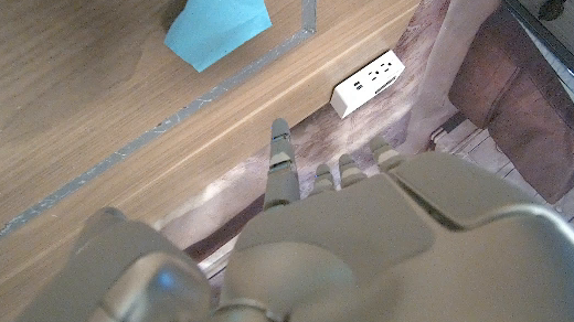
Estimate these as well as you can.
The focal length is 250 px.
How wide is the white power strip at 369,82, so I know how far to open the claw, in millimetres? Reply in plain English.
Width-wise, the white power strip at 369,82 comes in at 58 millimetres.
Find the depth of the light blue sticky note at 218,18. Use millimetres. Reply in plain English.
Along the camera's viewing axis, the light blue sticky note at 218,18 is 182 millimetres out.
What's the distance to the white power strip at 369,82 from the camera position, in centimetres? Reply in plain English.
The white power strip at 369,82 is at a depth of 49.0 centimetres.
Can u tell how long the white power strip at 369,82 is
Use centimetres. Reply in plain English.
Taking its longest dimension, the white power strip at 369,82 measures about 15.5 centimetres.
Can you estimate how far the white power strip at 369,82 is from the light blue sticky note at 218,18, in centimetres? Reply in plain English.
The distance separating the light blue sticky note at 218,18 and the white power strip at 369,82 is roughly 37.1 centimetres.
